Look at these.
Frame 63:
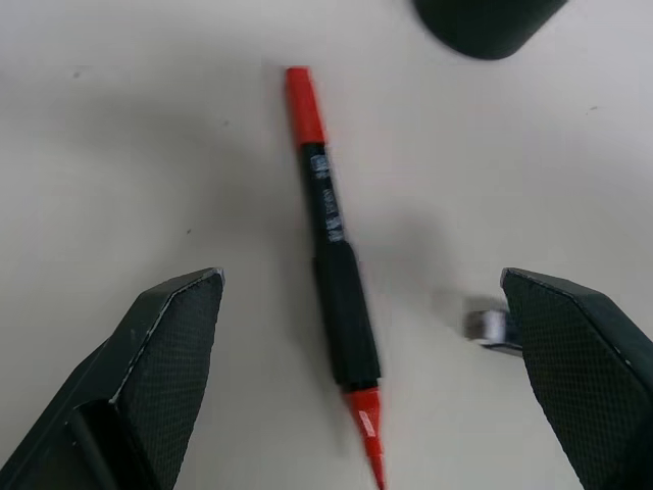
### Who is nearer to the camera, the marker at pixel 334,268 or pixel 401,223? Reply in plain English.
Between the marker at pixel 334,268 and pixel 401,223, the one closer to the camera is the marker at pixel 334,268.

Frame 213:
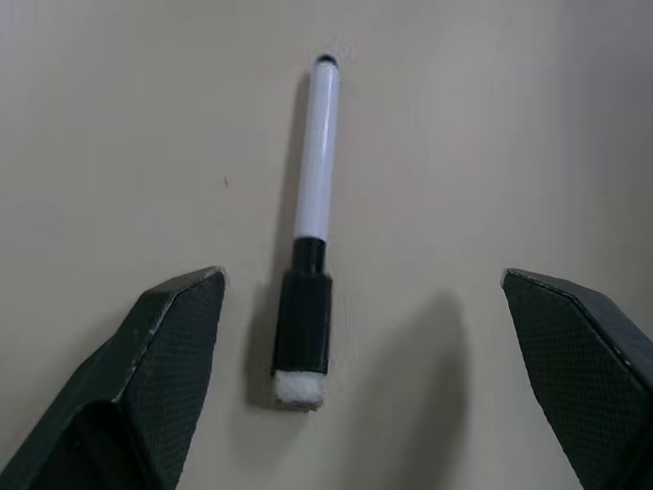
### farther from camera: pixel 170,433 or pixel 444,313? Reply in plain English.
As for pixel 170,433 and pixel 444,313, the farther away is pixel 444,313.

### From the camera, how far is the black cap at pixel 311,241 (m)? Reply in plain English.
From the viewpoint of this photo, the black cap at pixel 311,241 is 0.104 m away.

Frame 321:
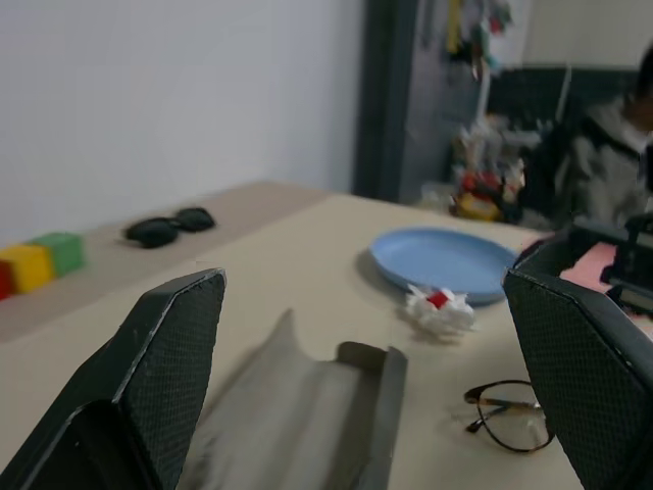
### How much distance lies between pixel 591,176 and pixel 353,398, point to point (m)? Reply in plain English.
Between pixel 591,176 and pixel 353,398, the distance is 1.101 m.

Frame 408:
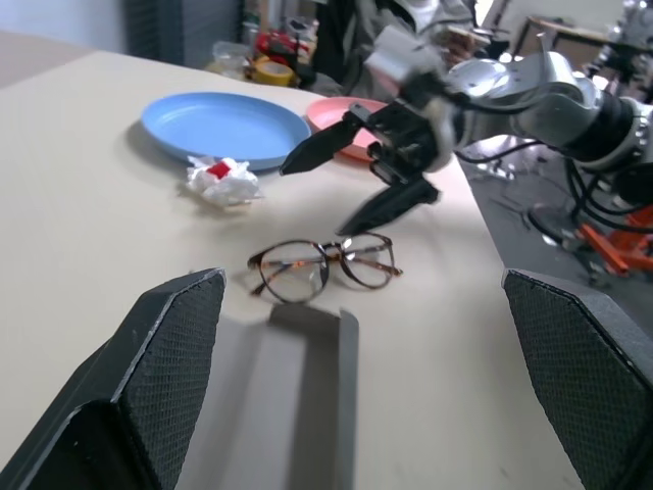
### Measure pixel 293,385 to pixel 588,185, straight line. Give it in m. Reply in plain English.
Pixel 293,385 and pixel 588,185 sit about 0.366 m from each other.

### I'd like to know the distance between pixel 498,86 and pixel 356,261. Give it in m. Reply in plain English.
From pixel 498,86 to pixel 356,261 it is 0.186 m.

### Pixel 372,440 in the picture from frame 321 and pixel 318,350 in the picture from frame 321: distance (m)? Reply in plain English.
Pixel 372,440 in the picture from frame 321 and pixel 318,350 in the picture from frame 321 are 0.105 m apart.

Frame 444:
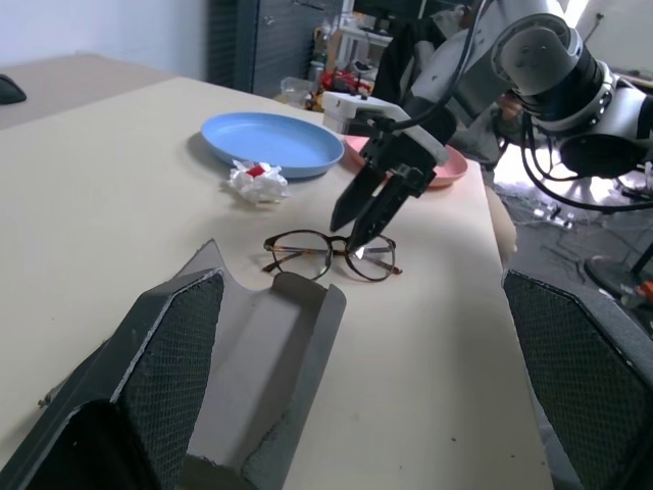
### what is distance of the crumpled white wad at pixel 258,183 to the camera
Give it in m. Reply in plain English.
Seen from the camera, the crumpled white wad at pixel 258,183 lies at a depth of 0.410 m.

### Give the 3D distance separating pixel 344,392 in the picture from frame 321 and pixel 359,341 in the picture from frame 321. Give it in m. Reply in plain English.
The 3D distance between pixel 344,392 in the picture from frame 321 and pixel 359,341 in the picture from frame 321 comes to 0.072 m.

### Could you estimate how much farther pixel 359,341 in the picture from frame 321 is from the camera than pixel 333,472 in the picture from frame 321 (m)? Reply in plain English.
The camera's distance to pixel 359,341 in the picture from frame 321 is greater than its distance to pixel 333,472 in the picture from frame 321 by 0.131 m.

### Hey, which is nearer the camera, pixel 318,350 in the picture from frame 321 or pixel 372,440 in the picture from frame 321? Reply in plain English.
Looking at pixel 318,350 in the picture from frame 321 and pixel 372,440 in the picture from frame 321, the camera sits closer to pixel 372,440 in the picture from frame 321.

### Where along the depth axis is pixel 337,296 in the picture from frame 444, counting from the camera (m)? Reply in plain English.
Pixel 337,296 in the picture from frame 444 appears at a camera distance of 0.286 m.

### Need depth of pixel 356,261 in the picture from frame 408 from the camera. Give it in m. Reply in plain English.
Pixel 356,261 in the picture from frame 408 appears at a camera distance of 0.338 m.

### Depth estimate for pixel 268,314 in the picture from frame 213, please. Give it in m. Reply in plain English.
The camera is separated from pixel 268,314 in the picture from frame 213 by 0.100 m.

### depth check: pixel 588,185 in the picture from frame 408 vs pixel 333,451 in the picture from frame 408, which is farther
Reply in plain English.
In terms of distance to the camera, between pixel 588,185 in the picture from frame 408 and pixel 333,451 in the picture from frame 408 the larger belongs to pixel 588,185 in the picture from frame 408.

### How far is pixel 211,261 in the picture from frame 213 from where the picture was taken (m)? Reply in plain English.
The z-distance from the camera to pixel 211,261 in the picture from frame 213 is 0.103 m.

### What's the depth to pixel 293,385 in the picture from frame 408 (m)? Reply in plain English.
Pixel 293,385 in the picture from frame 408 lies at roughly 0.237 m from the camera.

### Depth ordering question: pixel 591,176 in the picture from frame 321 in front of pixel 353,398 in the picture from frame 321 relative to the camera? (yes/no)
no

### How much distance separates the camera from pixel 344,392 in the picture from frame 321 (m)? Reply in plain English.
From the lens, pixel 344,392 in the picture from frame 321 is about 0.309 m away.

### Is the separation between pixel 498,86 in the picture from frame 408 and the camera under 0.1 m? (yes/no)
no

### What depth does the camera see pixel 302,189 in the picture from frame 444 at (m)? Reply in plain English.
Pixel 302,189 in the picture from frame 444 sits 0.479 m from the camera.

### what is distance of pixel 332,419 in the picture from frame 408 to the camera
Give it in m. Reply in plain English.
The camera is separated from pixel 332,419 in the picture from frame 408 by 0.224 m.

